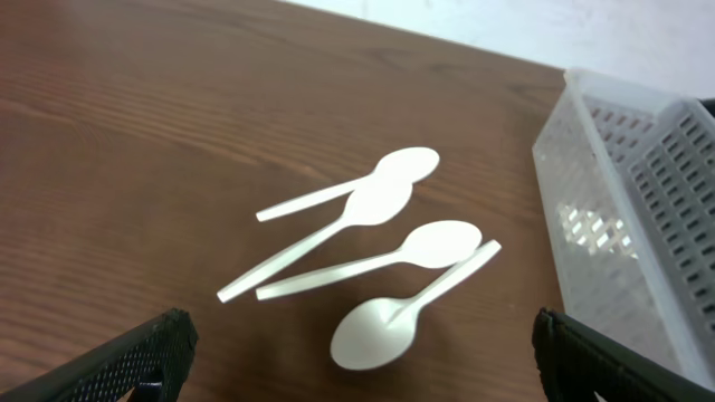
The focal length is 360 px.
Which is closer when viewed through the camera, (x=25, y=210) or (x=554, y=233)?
(x=25, y=210)

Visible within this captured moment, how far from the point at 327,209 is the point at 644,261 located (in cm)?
20.5

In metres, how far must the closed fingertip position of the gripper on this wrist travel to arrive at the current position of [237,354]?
0.143

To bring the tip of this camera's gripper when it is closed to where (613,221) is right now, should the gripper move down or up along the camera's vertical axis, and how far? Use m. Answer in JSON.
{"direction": "up", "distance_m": 0.021}

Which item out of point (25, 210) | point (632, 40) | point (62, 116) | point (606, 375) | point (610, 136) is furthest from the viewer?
point (632, 40)

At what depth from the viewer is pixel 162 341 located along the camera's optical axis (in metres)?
0.081

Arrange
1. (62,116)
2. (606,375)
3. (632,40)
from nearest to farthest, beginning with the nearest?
(606,375) < (62,116) < (632,40)

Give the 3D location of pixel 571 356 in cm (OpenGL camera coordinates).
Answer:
(4.7, -3.4, -7.9)

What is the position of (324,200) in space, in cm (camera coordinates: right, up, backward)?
(-2.8, 0.1, -29.5)

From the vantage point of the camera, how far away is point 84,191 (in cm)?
26.2

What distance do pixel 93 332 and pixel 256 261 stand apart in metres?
0.097

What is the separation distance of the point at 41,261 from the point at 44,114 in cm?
15.7

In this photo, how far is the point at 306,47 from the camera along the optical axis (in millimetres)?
463

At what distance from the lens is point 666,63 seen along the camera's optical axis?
21.00 inches

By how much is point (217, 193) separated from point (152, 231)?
53mm

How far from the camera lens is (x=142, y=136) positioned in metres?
0.309

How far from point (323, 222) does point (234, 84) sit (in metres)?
0.201

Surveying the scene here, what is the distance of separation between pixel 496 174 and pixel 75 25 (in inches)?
19.26

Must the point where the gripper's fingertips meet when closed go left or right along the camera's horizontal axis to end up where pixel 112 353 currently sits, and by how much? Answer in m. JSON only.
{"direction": "left", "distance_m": 0.045}

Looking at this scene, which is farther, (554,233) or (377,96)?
(377,96)

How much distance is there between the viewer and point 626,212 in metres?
0.215

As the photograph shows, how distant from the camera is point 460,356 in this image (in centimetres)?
23.0

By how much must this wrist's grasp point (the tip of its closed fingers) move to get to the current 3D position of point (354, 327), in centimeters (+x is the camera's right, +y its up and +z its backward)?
(-0.2, -4.3, -12.4)

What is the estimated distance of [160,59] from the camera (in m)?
0.388

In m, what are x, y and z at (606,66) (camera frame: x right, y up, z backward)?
(0.378, 0.207, -0.550)

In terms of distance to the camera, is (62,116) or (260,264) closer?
(260,264)

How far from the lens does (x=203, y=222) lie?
0.262 metres
